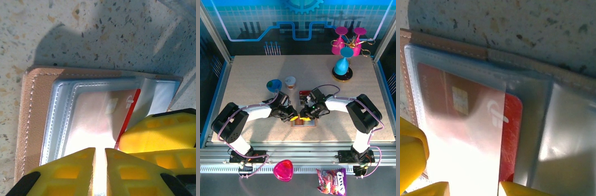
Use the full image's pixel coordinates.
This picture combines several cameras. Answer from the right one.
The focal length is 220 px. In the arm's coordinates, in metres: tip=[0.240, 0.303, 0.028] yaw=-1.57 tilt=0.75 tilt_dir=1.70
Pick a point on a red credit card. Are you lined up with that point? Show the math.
Red credit card: pixel (512, 114)
Going straight down, the gripper lands at: (488, 179)
Error right in the image ≈ 0.009 m
Error up in the image ≈ 0.038 m
Image right, in the arm's axes = (cos(yaw), sin(yaw)) = (cos(-1.57), sin(-1.57)) = (0.001, -1.000)
Image up, in the arm's axes = (-sin(yaw), cos(yaw)) = (1.000, 0.001)
Move = error right × image right + error up × image up = 0.009 × (0.001, -1.000) + 0.038 × (1.000, 0.001) = (0.038, -0.009) m
New position = tip + move = (0.240, 0.303) + (0.038, -0.009) = (0.278, 0.294) m
Distance to move = √(0.038² + (-0.009)²) = 0.039 m
Lined up (within 0.02 m)? 0.039 ≥ 0.02, so no
